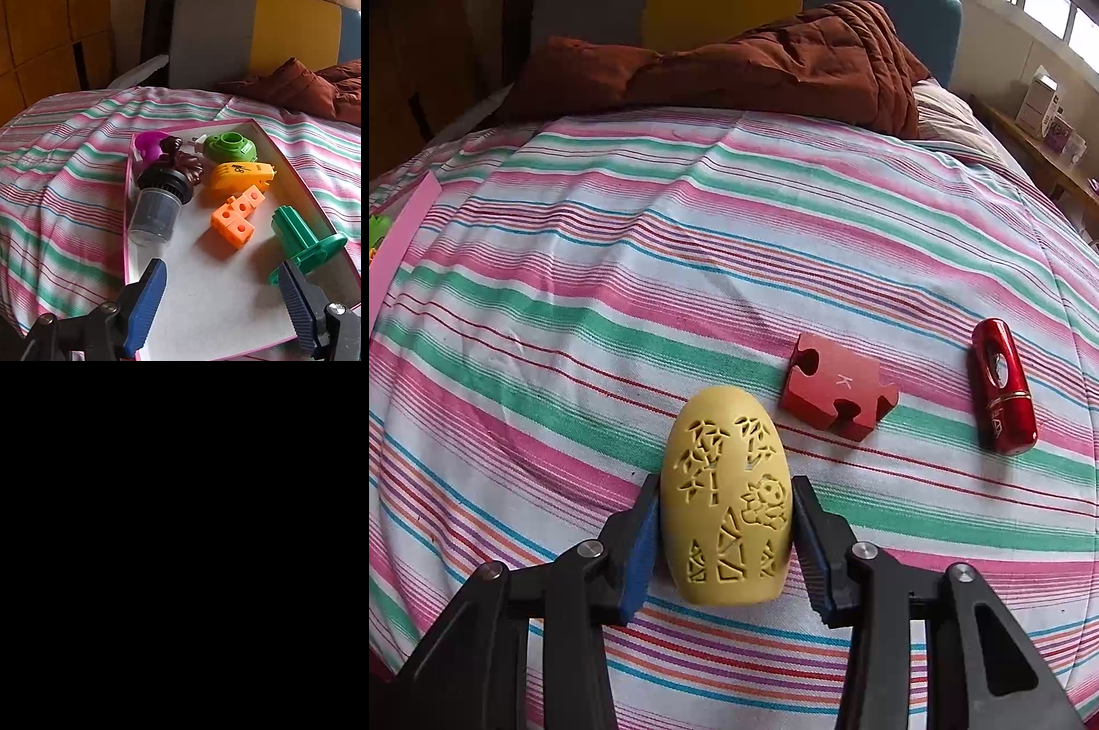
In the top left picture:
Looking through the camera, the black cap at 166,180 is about 8.5 in away.
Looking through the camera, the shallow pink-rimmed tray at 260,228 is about 8.6 in away.
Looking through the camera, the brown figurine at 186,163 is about 10.0 in away.
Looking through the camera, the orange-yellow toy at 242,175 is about 9.4 in away.
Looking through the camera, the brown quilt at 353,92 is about 15.4 in away.
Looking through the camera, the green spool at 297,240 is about 6.4 in away.
